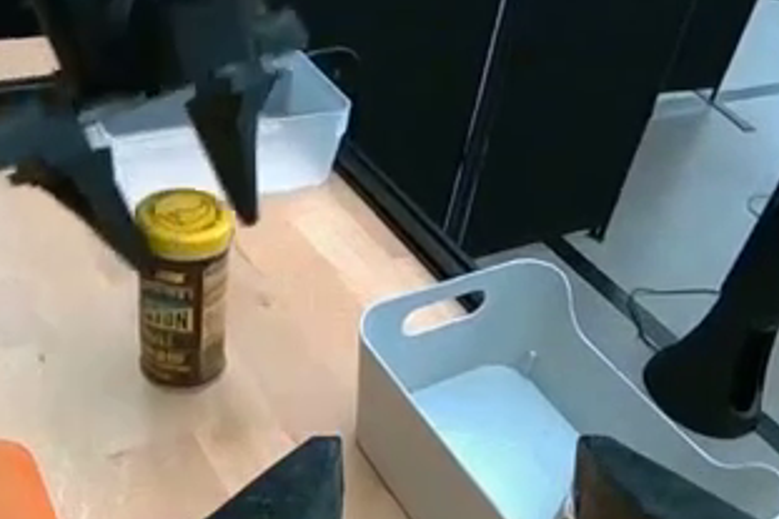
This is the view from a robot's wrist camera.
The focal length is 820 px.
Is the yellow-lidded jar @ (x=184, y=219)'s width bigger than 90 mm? No
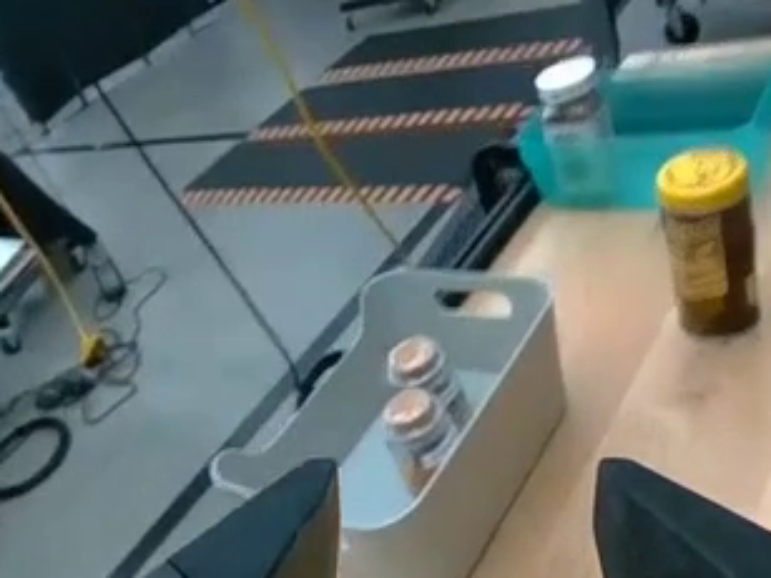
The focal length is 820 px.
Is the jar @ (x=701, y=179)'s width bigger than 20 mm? Yes
